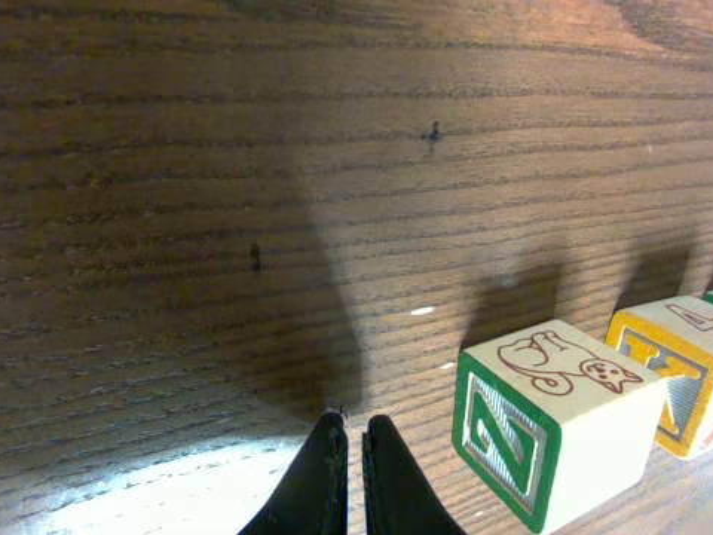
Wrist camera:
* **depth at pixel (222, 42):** 6.9 centimetres
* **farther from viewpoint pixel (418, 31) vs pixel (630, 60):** pixel (630, 60)
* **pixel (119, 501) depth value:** 8.8 centimetres
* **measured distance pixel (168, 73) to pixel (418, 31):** 4.2 centimetres
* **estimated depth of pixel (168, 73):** 6.8 centimetres
